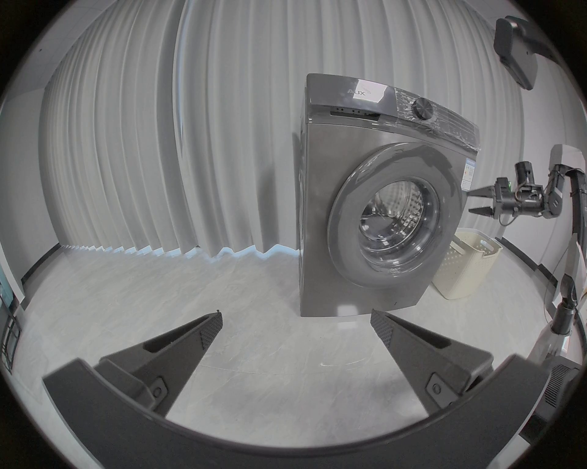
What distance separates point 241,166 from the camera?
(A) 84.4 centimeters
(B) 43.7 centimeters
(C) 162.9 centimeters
A
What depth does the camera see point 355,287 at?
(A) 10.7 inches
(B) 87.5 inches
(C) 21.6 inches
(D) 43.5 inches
C
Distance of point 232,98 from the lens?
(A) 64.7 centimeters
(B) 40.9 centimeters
A
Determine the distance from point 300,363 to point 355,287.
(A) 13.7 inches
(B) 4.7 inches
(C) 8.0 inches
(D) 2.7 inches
A
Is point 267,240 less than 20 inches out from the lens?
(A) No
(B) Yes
A
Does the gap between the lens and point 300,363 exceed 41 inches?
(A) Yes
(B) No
B
